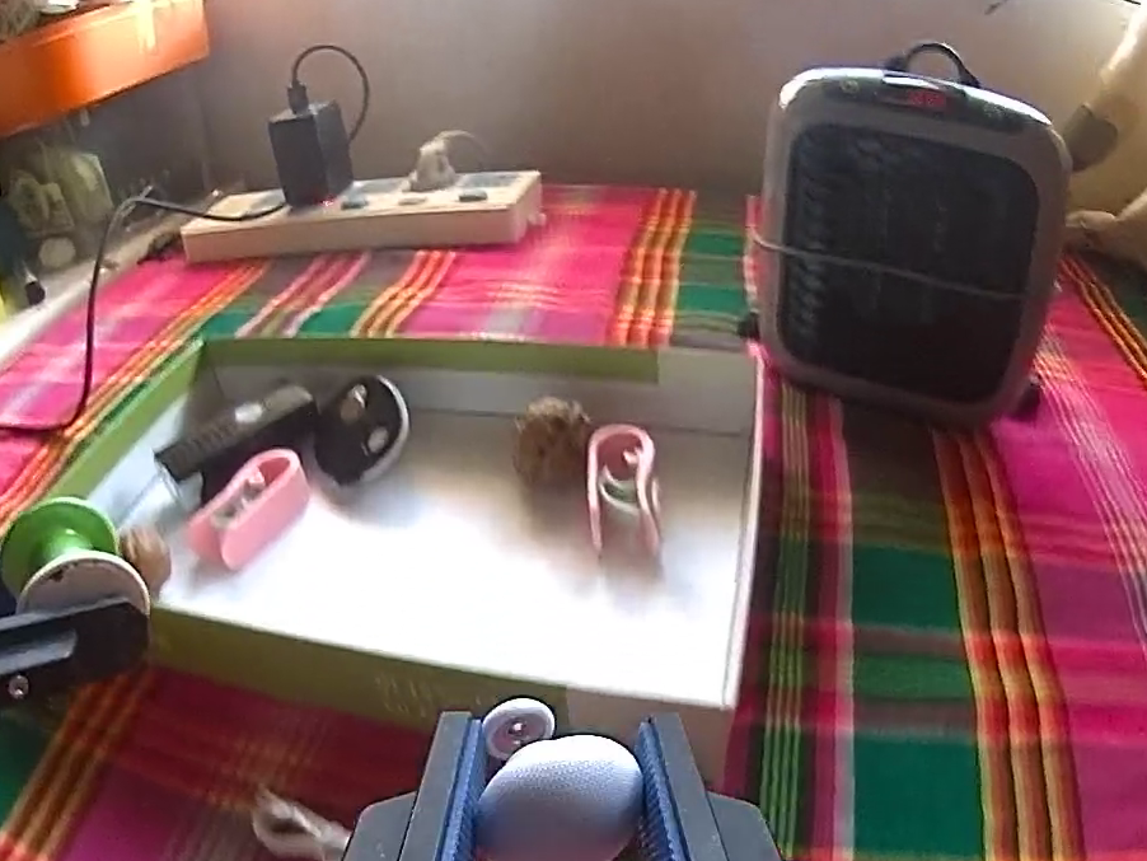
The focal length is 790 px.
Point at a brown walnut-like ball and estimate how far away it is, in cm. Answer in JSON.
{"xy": [553, 436], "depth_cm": 25.7}
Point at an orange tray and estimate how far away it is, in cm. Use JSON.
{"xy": [87, 57], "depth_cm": 44.1}
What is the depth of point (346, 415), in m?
0.276
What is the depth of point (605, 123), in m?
0.547
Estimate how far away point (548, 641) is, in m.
0.224
